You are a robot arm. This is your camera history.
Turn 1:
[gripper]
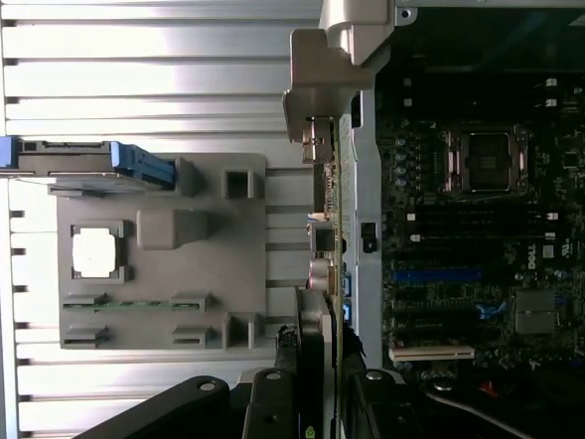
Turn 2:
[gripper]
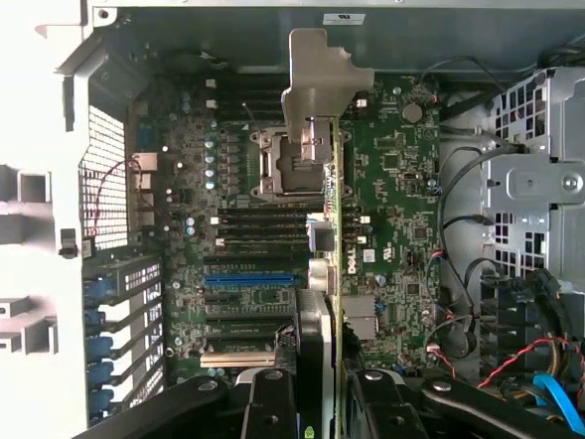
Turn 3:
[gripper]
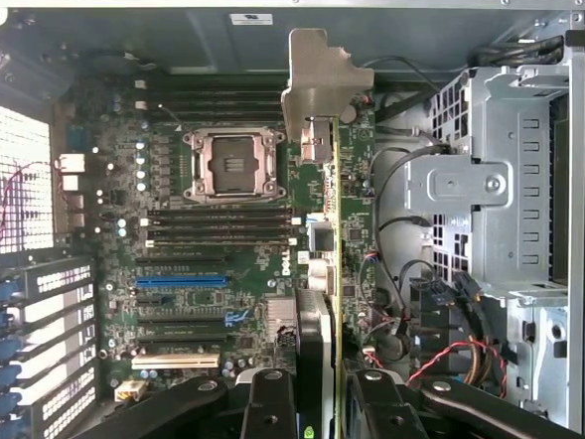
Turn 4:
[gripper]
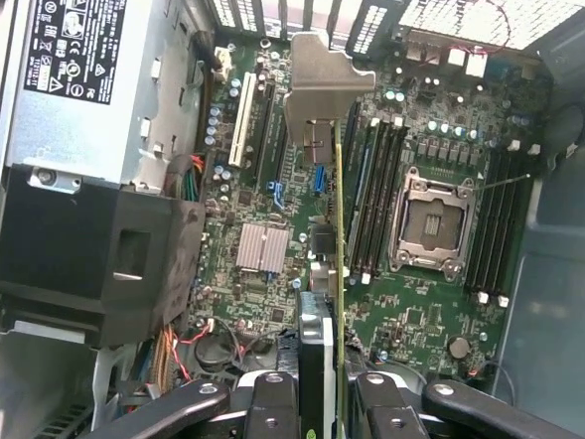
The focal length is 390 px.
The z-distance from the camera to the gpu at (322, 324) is 5.1 in.
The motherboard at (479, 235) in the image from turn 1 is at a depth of 15.8 in.
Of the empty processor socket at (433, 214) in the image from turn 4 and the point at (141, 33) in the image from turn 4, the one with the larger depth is the empty processor socket at (433, 214) in the image from turn 4.
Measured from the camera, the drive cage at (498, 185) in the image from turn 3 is 12.7 in away.
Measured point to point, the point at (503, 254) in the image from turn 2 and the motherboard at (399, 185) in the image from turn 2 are 5.0 in apart.
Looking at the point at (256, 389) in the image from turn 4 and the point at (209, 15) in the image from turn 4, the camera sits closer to the point at (256, 389) in the image from turn 4.
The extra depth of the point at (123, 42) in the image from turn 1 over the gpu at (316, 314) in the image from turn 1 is 10.9 in.
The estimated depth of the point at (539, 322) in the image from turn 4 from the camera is 13.0 in.
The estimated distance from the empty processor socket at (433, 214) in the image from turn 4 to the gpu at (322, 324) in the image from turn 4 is 11.0 in.
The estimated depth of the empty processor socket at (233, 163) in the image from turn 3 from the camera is 15.6 in.
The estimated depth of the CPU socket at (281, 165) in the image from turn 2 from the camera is 15.6 in.
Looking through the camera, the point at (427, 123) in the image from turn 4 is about 14.7 in away.
